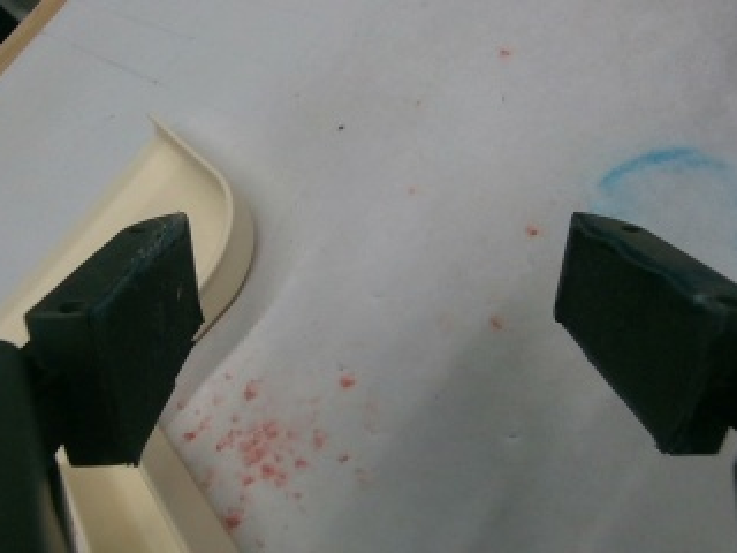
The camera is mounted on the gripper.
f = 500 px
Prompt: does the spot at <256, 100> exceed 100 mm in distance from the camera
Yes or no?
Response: Yes.

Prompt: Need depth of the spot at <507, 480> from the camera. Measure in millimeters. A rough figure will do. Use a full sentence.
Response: The spot at <507, 480> lies at roughly 122 mm from the camera.

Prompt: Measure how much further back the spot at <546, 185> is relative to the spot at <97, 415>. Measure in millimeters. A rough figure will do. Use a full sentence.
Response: How much farther the spot at <546, 185> is than the spot at <97, 415> from the camera: 76 mm.

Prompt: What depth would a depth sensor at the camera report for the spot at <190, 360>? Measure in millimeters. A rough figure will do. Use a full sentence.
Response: Looking through the camera, the spot at <190, 360> is about 170 mm away.

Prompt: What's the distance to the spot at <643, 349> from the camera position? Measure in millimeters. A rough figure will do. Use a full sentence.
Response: The distance from the camera to the spot at <643, 349> comes out to 81 mm.

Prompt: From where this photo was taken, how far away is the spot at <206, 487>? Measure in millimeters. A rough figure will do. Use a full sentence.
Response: The distance from the camera to the spot at <206, 487> is 148 mm.

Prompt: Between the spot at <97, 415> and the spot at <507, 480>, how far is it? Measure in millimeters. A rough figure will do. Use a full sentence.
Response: The spot at <507, 480> and the spot at <97, 415> sit about 93 mm from each other.

